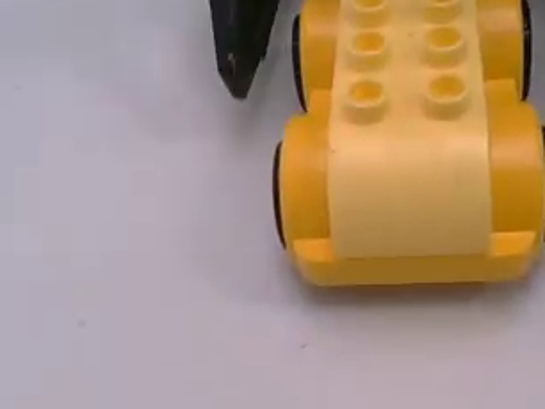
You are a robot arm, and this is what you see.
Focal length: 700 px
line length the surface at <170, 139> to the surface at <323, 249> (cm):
7.8
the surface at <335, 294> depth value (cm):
16.2
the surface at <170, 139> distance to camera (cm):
20.8
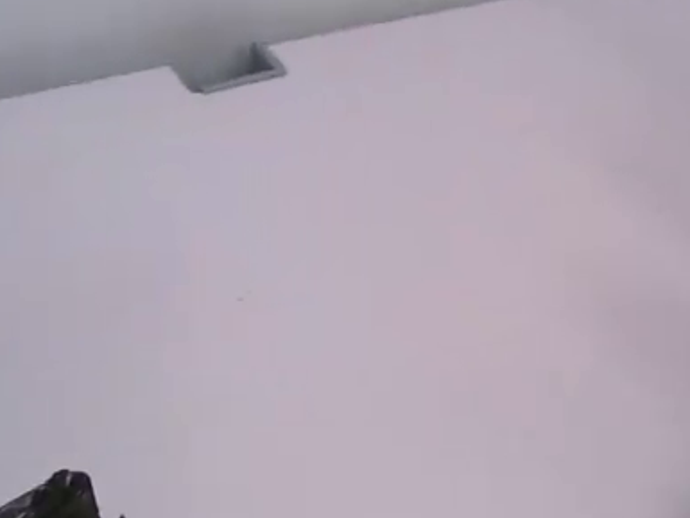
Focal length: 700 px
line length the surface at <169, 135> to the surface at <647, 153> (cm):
32.2
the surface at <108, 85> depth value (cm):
41.7
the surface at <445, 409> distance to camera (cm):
31.6
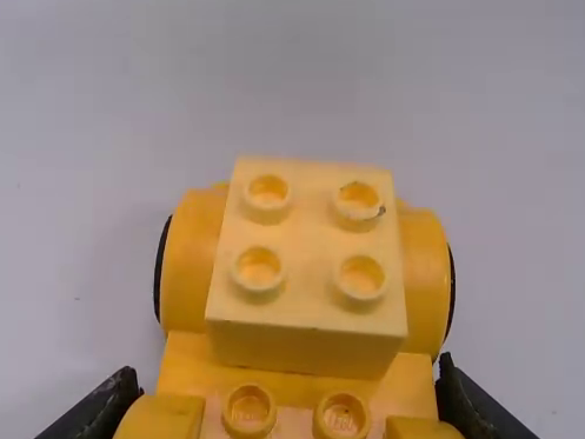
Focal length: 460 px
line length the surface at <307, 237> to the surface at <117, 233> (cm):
6.6
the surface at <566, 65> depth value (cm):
18.9
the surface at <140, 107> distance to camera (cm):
15.3
